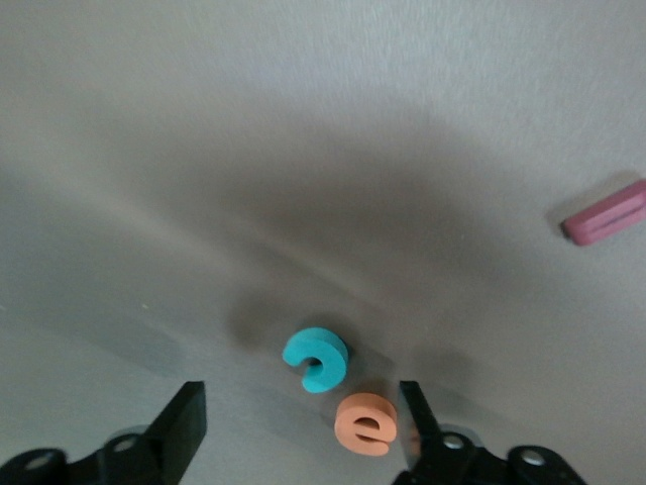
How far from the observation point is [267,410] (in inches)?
6.66

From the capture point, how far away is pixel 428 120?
12.2cm

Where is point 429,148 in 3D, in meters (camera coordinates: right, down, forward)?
(0.033, -0.031, 0.124)

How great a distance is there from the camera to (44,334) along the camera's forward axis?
0.552ft

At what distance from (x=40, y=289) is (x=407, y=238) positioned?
15.0 cm

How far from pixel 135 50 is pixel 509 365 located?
17.1 centimetres

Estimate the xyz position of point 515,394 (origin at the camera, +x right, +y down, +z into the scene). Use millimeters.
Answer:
(74, 58, 152)

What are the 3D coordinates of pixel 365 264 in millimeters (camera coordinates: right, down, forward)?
(14, 6, 140)

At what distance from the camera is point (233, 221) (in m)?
0.141

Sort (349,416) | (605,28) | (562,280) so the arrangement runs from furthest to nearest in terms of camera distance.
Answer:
(349,416) > (562,280) > (605,28)

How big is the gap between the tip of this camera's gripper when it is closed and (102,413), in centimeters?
9.7

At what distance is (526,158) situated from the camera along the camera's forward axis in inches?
4.81

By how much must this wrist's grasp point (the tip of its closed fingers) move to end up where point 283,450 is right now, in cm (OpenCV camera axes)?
(-0.9, 3.0, 1.2)

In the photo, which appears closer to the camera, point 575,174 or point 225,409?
point 575,174

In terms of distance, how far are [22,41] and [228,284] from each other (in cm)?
10.4

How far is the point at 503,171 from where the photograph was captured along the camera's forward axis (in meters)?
0.124

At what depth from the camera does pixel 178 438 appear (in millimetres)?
126

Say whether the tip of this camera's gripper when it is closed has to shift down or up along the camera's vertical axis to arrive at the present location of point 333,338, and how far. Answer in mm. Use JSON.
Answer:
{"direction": "up", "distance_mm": 27}

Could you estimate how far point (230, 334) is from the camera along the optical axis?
0.517 ft

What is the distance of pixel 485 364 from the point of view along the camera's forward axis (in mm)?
149

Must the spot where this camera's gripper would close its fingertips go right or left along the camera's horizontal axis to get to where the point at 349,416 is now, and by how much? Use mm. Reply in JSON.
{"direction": "right", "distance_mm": 20}

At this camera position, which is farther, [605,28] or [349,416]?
[349,416]

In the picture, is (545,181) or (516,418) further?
(516,418)

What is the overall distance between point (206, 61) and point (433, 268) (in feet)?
0.334

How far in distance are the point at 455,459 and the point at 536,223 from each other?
0.255 ft

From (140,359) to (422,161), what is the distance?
14.0cm

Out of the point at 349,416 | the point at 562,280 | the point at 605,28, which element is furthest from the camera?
the point at 349,416
